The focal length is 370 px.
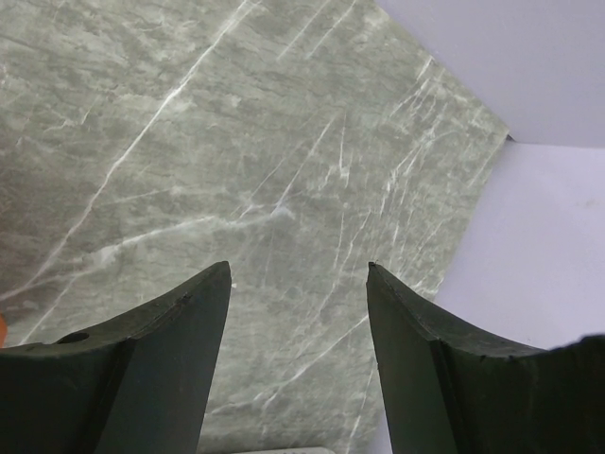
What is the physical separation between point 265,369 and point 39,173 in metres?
0.249

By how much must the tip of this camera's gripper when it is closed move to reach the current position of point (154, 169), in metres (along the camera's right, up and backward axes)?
(-0.105, 0.058, -0.113)

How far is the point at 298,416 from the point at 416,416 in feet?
1.187

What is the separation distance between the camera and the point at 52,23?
0.703 ft

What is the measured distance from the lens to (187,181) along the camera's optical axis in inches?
10.88

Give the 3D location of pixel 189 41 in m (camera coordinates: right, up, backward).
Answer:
(-0.082, 0.126, -0.252)

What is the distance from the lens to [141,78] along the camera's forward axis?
0.800ft

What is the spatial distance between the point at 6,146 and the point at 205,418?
0.880 feet

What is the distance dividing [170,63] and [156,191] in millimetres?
88

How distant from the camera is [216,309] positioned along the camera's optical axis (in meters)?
0.125

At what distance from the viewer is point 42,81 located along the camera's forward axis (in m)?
0.219

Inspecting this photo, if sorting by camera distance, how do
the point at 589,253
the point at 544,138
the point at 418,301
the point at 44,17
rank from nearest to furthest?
the point at 418,301
the point at 44,17
the point at 589,253
the point at 544,138

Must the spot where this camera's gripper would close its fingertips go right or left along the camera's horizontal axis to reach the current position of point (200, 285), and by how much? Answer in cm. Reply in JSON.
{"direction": "left", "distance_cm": 2.8}

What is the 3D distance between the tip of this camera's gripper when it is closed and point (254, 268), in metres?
0.181

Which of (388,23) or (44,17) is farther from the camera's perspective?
(388,23)

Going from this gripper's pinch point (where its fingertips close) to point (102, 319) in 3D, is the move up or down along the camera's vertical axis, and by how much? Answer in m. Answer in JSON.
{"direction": "down", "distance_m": 0.051}

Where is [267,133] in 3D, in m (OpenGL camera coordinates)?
(-0.034, 0.073, -0.298)

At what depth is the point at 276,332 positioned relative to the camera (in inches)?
13.94

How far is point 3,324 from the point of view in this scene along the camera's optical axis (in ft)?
0.774

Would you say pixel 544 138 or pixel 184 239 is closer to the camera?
pixel 184 239

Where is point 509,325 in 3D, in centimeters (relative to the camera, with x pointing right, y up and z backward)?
(22.6, -11.4, -41.6)

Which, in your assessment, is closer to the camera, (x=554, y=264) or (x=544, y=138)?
(x=554, y=264)

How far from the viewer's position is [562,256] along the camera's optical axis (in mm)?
396

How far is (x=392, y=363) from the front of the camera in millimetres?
99

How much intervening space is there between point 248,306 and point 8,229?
182 mm

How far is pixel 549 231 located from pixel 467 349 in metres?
0.425

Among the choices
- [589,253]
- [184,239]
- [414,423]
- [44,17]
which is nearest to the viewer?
[414,423]
